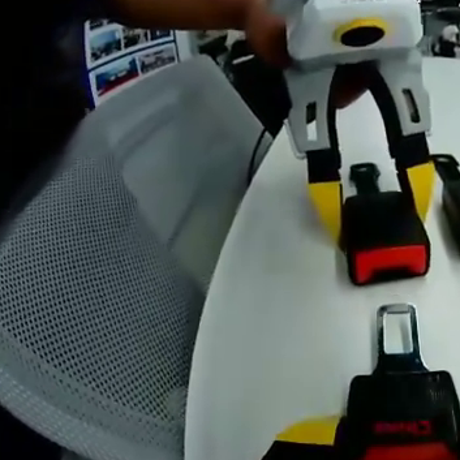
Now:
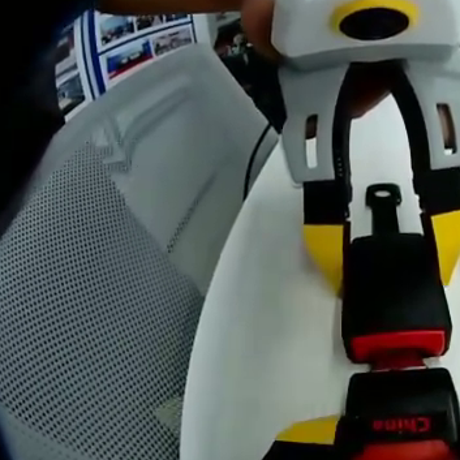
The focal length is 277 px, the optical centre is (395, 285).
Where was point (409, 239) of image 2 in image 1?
[389, 195]
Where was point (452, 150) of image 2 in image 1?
[417, 121]
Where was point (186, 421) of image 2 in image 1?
[197, 359]
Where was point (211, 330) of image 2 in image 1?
[224, 281]
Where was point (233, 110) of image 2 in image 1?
[232, 115]
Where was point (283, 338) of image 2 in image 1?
[289, 277]
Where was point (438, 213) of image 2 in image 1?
[411, 166]
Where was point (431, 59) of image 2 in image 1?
[397, 58]
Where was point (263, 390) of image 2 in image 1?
[272, 318]
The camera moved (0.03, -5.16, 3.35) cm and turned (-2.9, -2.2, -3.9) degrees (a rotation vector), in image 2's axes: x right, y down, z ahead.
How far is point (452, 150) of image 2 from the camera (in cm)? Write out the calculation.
In image 1: (417, 121)
Lens distortion: too large to triangulate
Estimated depth ≈ 13.2 cm
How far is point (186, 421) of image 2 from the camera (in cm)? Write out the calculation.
In image 1: (197, 359)
Lens distortion: too large to triangulate
Estimated depth ≈ 12.0 cm
